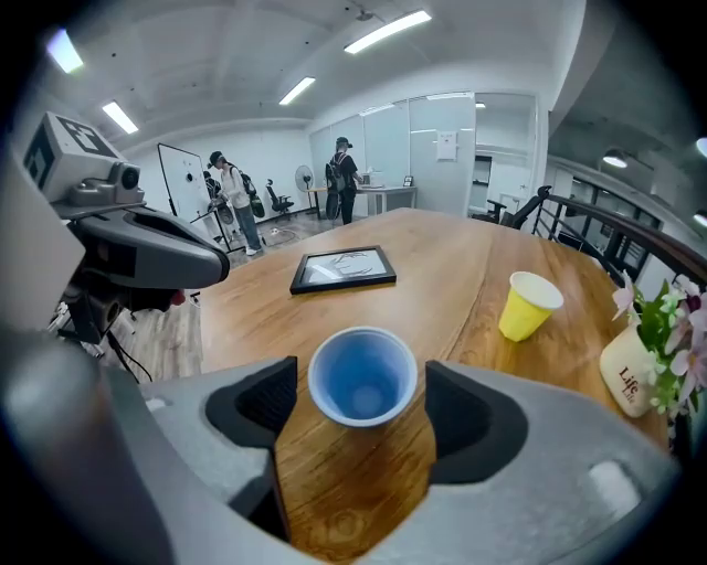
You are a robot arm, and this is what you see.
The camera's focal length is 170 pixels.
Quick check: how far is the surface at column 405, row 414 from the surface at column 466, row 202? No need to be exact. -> Approximately 3.2 m
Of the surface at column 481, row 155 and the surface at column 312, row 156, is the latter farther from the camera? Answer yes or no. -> Yes
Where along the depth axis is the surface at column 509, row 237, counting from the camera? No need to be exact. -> Approximately 0.5 m
